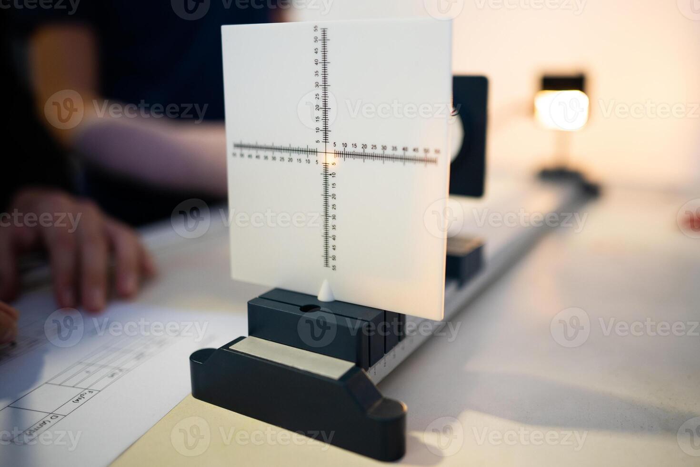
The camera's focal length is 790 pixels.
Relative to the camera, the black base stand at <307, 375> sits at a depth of 33.1 centimetres.
